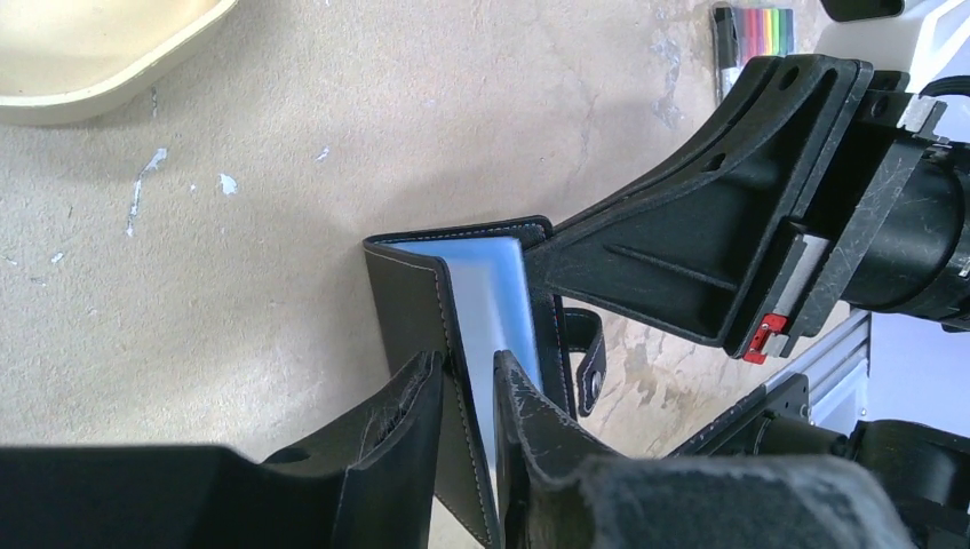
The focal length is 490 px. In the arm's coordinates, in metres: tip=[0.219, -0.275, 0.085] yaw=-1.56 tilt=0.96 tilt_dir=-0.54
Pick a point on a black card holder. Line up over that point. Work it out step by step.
Black card holder: pixel (408, 275)
Where the gripper would land: (462, 361)
Error right in the picture ≈ -0.005 m
Error up in the picture ≈ 0.025 m
Picture right, in the arm's axes = (cos(yaw), sin(yaw)) = (cos(-1.56), sin(-1.56)) = (0.011, -1.000)
Picture up, in the arm's axes = (-sin(yaw), cos(yaw)) = (1.000, 0.011)
Move = error right × picture right + error up × picture up = -0.005 × (0.011, -1.000) + 0.025 × (1.000, 0.011) = (0.025, 0.005) m
New position = tip + move = (0.219, -0.275) + (0.025, 0.005) = (0.244, -0.270) m
Length of the move = √(0.025² + 0.005²) = 0.025 m
Lined up before the move (within 0.02 m)? 0.025 ≥ 0.02, so no
